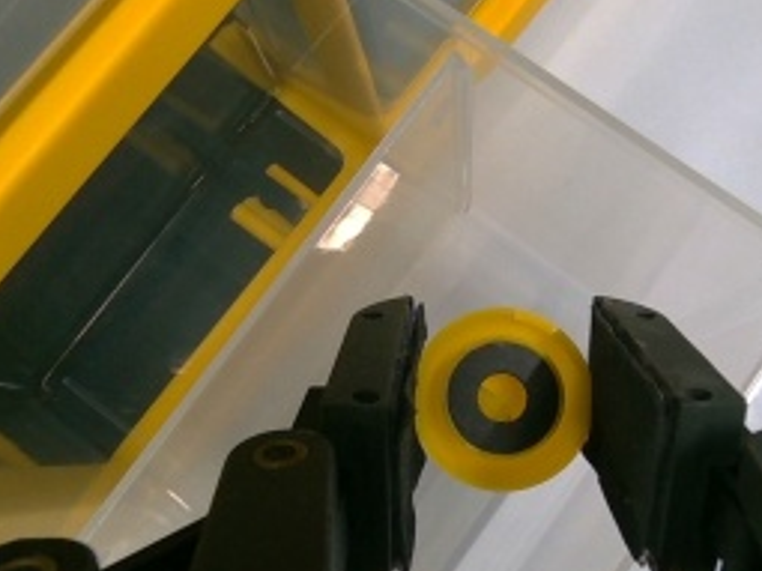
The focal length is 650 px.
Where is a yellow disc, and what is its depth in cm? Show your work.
Pixel: (500, 375)
Edge pixels: (503, 309), (503, 488)
Size in pixels = 488 - 309 = 179 px
Actual size ≈ 2.5 cm
Depth = focal length × actual size / size in pixels = 650 × 2.5 / 179 = 9.1 cm
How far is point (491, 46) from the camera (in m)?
0.106
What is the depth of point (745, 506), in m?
0.072
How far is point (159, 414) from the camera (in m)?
0.182
